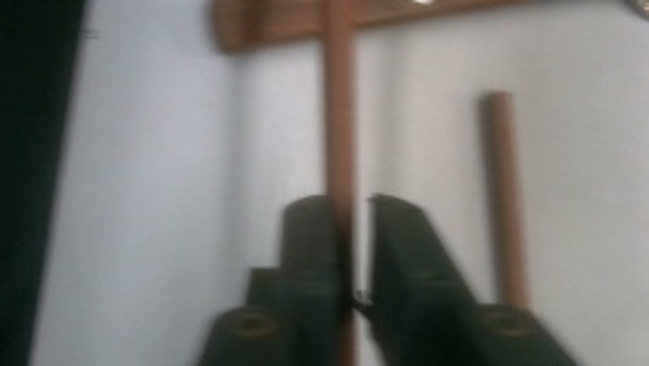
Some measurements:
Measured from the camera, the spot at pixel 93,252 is 14.6 cm away.
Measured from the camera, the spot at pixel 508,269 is 16.7 cm away.
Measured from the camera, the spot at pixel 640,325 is 17.6 cm away.
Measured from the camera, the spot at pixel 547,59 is 18.0 cm away.
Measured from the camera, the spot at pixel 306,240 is 7.8 cm away.
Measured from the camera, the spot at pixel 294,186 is 15.9 cm away.
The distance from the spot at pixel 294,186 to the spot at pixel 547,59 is 9.5 cm.
